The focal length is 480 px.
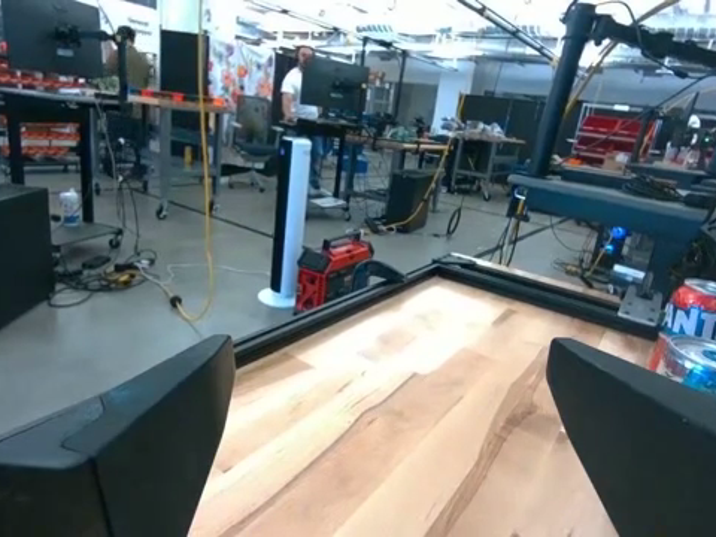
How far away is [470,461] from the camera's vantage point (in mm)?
385

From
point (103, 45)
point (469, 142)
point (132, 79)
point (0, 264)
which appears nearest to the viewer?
point (0, 264)

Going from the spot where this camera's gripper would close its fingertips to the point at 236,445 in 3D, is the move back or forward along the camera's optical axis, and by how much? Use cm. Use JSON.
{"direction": "forward", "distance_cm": 25.8}

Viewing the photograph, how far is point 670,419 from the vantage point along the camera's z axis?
73 mm

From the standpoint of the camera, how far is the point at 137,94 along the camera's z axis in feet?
10.828

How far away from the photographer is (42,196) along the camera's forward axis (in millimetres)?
2194

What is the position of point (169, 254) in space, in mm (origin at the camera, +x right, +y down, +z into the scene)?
(-1252, -93, 3174)

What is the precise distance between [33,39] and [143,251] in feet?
4.244

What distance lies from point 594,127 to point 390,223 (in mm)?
2099

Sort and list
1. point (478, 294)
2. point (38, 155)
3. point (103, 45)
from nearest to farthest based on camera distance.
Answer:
point (478, 294) → point (103, 45) → point (38, 155)

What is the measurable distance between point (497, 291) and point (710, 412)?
0.741m

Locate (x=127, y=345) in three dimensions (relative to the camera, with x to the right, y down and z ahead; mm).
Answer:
(-985, 329, 2033)

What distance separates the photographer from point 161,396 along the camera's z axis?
0.074 metres

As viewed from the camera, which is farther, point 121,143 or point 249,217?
point 249,217

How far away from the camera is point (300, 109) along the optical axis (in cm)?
344.9

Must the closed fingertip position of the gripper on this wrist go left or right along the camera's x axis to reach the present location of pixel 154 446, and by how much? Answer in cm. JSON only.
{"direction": "left", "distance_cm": 3.8}

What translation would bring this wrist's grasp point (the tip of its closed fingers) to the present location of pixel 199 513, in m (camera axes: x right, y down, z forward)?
(-0.110, 0.137, 0.194)

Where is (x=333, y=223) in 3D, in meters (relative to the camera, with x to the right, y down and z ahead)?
(-0.221, -0.401, 4.289)

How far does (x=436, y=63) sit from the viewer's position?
5246mm

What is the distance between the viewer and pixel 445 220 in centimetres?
480.6

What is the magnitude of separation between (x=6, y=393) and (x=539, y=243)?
3783mm

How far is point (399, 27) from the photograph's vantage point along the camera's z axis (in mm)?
5160

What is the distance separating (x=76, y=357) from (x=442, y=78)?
15.203ft

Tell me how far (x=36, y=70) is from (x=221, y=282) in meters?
1.426

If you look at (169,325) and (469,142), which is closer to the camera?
(169,325)

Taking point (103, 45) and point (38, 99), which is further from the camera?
point (103, 45)

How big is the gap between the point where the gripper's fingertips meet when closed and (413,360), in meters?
0.436
